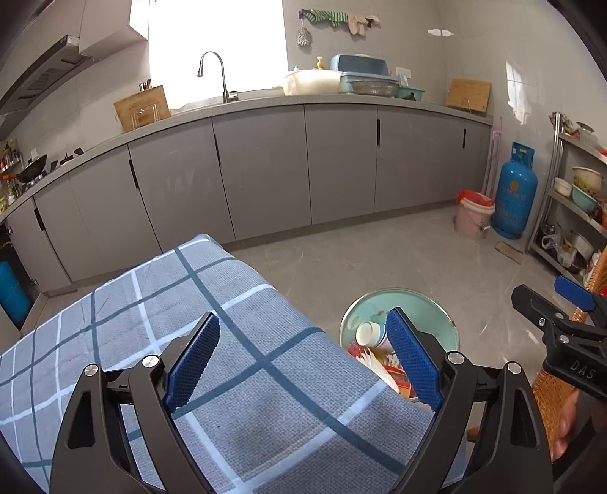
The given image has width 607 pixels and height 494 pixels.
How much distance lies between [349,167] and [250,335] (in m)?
1.108

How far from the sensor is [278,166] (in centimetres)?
107.5

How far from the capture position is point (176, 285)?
0.344 metres

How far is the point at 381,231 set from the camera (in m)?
1.351

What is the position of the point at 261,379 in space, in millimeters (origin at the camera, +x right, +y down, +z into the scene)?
(-41, 135, 215)

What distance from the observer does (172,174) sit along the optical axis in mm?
935

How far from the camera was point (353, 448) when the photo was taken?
145mm

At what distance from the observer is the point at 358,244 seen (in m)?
1.266

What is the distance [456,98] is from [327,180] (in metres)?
1.596

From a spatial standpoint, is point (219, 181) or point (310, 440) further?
point (219, 181)

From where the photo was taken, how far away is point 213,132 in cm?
89.5

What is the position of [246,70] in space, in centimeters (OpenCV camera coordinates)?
(-35.4, -117.1, 118.1)

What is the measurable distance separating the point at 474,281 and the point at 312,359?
3.681 ft

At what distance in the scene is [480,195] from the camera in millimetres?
1150

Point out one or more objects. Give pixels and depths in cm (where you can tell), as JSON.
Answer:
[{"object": "pink bucket", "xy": [474, 219], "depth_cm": 111.2}, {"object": "blue checked tablecloth", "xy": [171, 312], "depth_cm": 29.5}, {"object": "pail", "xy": [417, 304], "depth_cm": 40.9}, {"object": "cup", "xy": [370, 333], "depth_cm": 42.1}, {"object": "blue gas cylinder", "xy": [514, 194]}, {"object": "metal rack", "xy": [581, 213]}]

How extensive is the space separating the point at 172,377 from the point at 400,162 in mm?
1447

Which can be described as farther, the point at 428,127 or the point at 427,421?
the point at 428,127

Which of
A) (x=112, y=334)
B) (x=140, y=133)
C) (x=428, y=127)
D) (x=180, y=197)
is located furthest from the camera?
(x=428, y=127)
